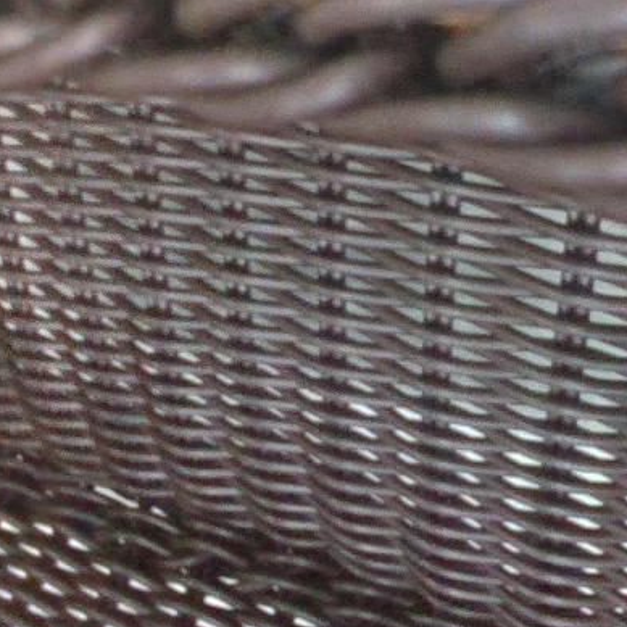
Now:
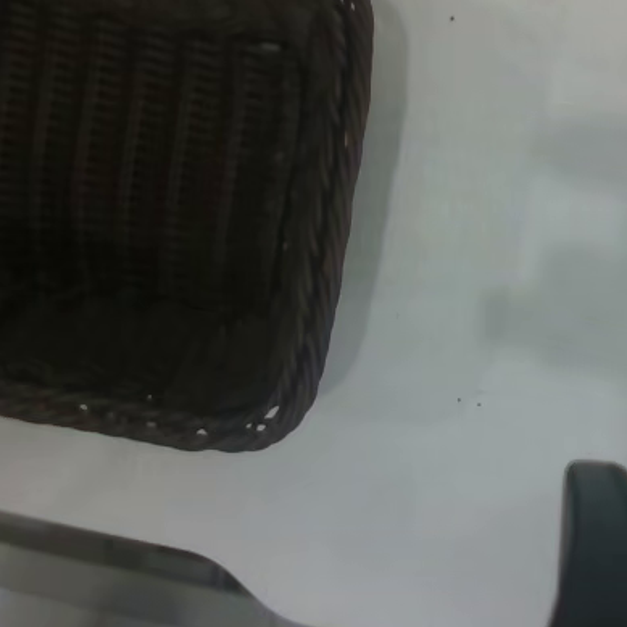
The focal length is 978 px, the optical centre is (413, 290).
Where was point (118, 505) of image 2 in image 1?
out of view
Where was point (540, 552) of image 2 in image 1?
out of view
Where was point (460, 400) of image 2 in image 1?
out of view
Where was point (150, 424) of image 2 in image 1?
out of view
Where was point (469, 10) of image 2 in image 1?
out of view
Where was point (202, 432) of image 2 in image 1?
out of view
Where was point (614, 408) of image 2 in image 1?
out of view
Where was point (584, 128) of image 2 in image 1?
out of view
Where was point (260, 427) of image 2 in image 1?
out of view
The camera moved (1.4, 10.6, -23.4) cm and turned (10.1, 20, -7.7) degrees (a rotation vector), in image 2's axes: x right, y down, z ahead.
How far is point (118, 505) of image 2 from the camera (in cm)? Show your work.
Match in image 1: out of view, so can't triangulate
Estimated depth: about 48.9 cm
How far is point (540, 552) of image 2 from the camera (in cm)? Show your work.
Match in image 1: out of view, so can't triangulate
Estimated depth: about 47.4 cm
